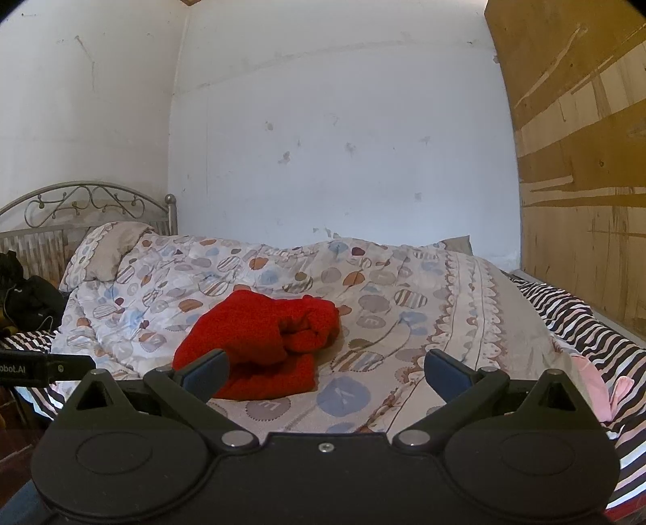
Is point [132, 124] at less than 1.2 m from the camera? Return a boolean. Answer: False
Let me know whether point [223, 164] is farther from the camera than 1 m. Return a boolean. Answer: True
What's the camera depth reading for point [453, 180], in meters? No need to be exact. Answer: It's roughly 1.5 m from the lens.
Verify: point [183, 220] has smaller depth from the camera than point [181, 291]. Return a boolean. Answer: False
